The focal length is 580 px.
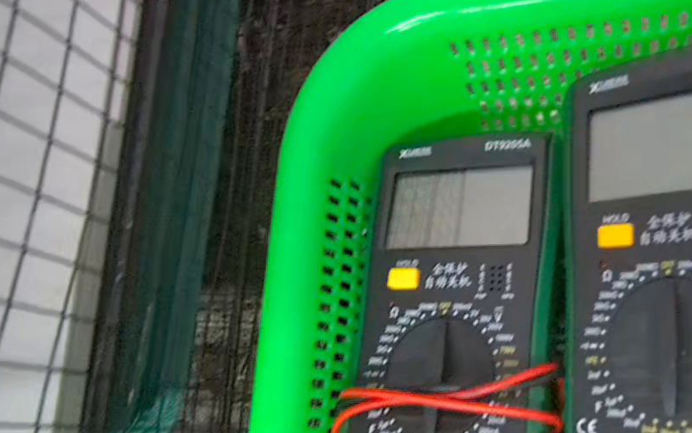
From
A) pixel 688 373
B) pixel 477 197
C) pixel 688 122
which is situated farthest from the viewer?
pixel 477 197

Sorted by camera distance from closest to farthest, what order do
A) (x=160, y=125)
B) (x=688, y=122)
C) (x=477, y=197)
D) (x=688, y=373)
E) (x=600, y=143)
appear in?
1. (x=688, y=373)
2. (x=688, y=122)
3. (x=600, y=143)
4. (x=477, y=197)
5. (x=160, y=125)

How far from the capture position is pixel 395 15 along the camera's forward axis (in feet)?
0.826

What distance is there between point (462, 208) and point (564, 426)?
0.093m

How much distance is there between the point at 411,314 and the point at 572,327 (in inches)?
2.55

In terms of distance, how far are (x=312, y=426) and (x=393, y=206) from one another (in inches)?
3.63

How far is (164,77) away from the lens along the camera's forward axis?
10.59 inches

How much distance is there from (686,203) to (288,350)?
156 millimetres

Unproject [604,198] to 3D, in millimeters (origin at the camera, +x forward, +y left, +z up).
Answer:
(200, -96, 7)

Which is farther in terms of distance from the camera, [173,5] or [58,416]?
[173,5]

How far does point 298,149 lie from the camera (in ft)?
0.837

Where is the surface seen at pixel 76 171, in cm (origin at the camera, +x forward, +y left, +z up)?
(18.9, 7.1, 1.0)

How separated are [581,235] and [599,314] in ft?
0.094

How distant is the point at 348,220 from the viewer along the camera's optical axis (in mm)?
265

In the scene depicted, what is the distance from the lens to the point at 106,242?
0.198 m

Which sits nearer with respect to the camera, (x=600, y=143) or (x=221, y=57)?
(x=600, y=143)

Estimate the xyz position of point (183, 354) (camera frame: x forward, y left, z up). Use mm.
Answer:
(253, 62, -53)

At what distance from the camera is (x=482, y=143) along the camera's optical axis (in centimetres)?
24.5

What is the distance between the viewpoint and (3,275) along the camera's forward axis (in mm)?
169

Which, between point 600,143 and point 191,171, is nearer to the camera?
point 600,143

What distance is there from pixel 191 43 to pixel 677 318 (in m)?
0.224

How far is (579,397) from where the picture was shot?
7.42 inches

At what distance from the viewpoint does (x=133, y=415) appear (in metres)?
0.246
